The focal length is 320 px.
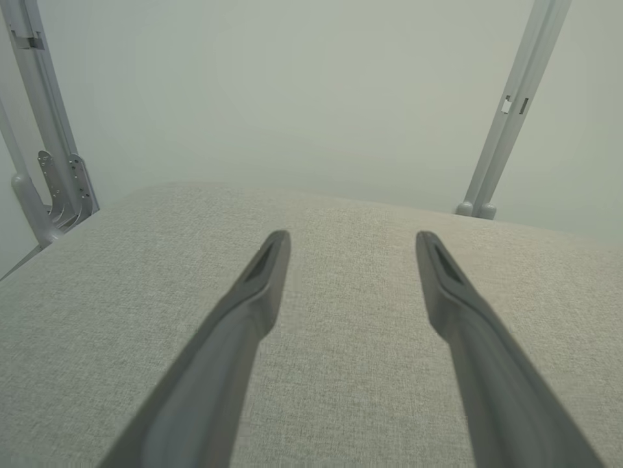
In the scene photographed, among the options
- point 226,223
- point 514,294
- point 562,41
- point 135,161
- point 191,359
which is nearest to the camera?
point 191,359

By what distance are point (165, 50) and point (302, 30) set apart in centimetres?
25.5

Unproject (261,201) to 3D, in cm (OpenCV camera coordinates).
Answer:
(-6.2, -4.2, 41.8)

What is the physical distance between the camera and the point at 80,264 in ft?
1.009

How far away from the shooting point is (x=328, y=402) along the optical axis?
0.210m

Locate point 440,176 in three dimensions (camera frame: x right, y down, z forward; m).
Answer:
(0.304, -0.135, 0.718)

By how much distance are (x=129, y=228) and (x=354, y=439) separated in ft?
0.991

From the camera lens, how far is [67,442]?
189 mm

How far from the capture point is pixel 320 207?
413 mm

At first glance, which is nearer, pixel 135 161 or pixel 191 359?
pixel 191 359

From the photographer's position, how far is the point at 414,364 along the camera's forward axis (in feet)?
0.764

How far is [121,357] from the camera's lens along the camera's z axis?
23.2cm

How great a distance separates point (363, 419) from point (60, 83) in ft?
2.619

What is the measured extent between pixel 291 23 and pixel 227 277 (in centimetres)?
47.5

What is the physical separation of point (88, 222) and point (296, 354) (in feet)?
0.954

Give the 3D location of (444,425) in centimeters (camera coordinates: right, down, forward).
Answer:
(8.6, 12.5, 20.0)

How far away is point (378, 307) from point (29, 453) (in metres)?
0.241

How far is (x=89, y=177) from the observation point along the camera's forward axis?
0.767 m

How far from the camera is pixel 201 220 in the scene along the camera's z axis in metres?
0.374

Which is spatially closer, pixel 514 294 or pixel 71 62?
pixel 514 294

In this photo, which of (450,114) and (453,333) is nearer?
(453,333)

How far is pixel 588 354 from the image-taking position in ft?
0.796

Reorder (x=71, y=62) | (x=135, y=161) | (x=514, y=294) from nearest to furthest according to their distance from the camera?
(x=514, y=294) < (x=71, y=62) < (x=135, y=161)
